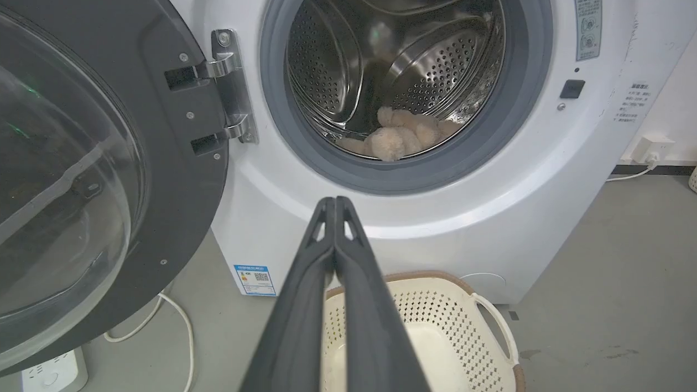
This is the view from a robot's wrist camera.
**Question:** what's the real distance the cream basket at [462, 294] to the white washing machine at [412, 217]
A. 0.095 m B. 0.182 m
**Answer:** B

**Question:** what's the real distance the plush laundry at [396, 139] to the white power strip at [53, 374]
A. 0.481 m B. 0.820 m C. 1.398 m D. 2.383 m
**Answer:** B

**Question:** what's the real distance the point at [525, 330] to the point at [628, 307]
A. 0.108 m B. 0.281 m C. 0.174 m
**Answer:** B

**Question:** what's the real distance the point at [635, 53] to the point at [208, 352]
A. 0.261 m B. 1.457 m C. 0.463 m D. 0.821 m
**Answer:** D

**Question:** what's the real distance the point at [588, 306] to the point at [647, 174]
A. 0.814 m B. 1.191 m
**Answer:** A

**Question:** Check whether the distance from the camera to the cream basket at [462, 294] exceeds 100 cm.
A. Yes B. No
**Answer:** B

